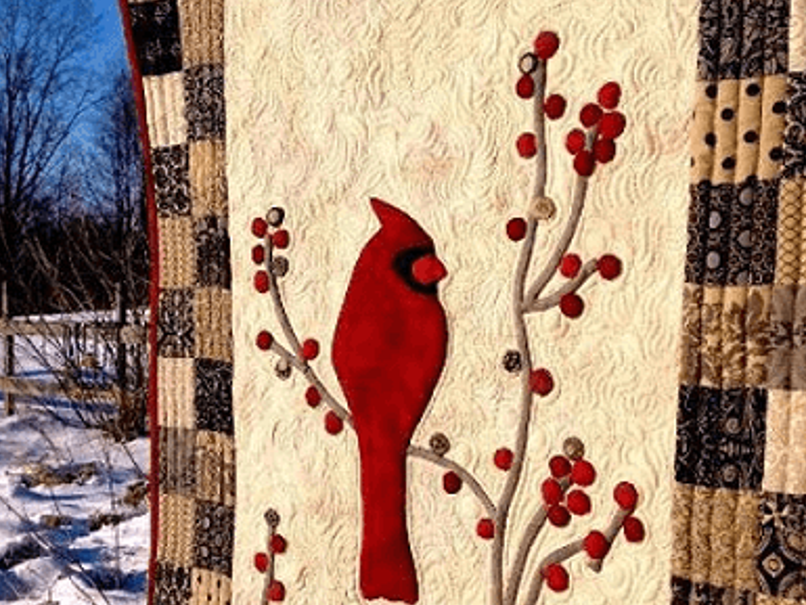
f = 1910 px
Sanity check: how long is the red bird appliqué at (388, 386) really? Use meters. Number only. 0.210
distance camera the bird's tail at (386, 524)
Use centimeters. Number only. 103.8
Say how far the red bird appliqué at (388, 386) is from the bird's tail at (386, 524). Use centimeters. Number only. 7.5
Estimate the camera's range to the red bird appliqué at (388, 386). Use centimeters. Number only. 103.0
